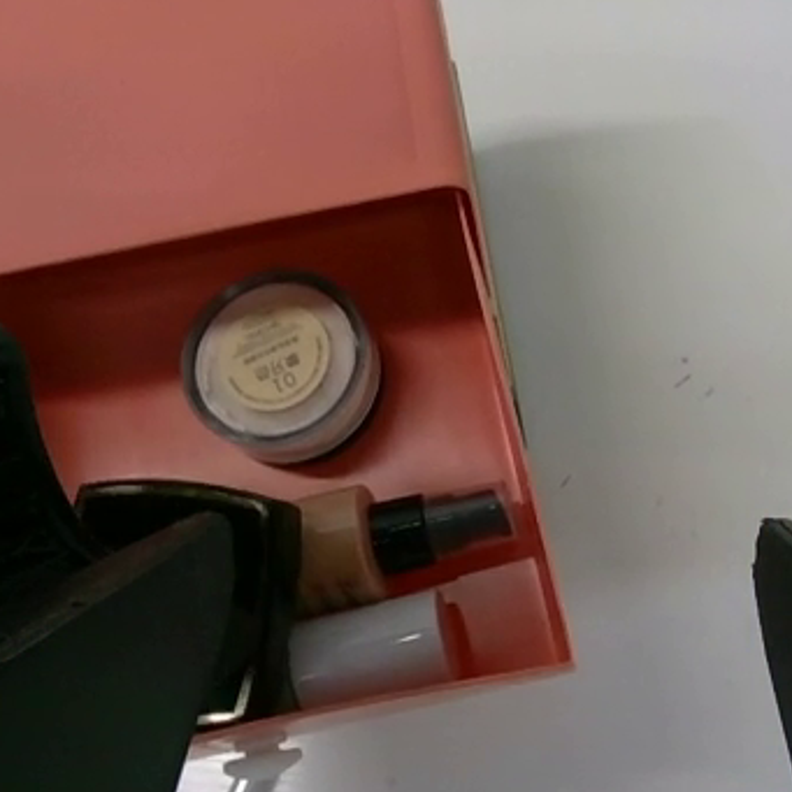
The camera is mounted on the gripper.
Is the round powder jar's width under 40 millimeters? (Y/N)
Answer: N
Please tell me the depth of the white tube as seen from the camera. Measure in mm. Answer in a sentence.
Answer: That's 261 millimeters.
How far away does the round powder jar sit from the point where this was shot? Measure in mm. Tell me briefly.
Answer: Close to 297 millimeters.
distance the white tube at <398, 644> and the round powder jar at <279, 354>
Measure in mm. Answer in a sentence.
Answer: The distance is about 103 millimeters.
